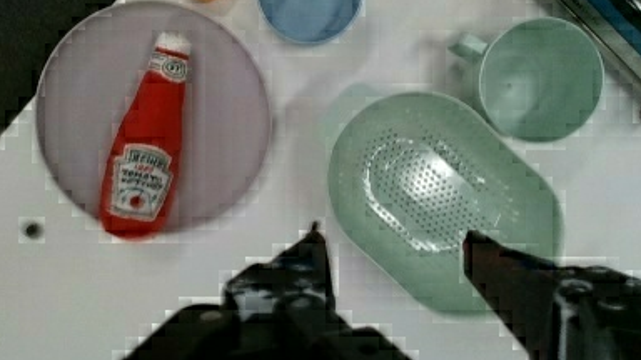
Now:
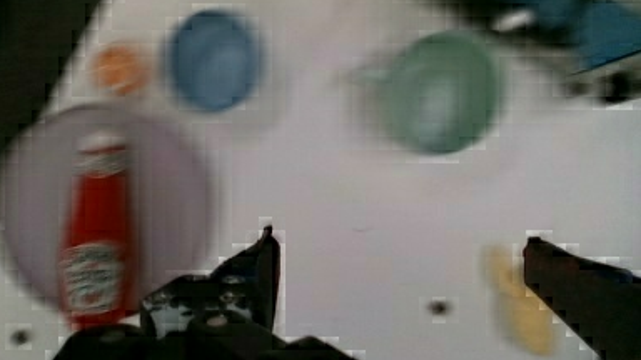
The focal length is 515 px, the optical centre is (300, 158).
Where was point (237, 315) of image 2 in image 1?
on the gripper
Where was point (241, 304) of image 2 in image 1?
on the gripper
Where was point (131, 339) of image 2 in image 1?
on the gripper
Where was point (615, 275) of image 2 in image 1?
on the gripper
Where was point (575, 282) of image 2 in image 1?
on the gripper
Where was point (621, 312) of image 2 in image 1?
on the gripper
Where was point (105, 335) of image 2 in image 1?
on the gripper
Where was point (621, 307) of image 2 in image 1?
on the gripper
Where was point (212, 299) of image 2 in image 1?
on the gripper
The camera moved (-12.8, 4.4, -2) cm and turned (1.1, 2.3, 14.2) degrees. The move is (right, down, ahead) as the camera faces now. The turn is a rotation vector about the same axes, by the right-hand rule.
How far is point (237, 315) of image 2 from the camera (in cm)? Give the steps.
Same point in image 1: it moves with the camera, so can't triangulate
Depth by eye ≈ 10.4 cm
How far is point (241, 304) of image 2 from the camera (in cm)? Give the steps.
Same point in image 1: it moves with the camera, so can't triangulate
Depth by eye ≈ 11.1 cm
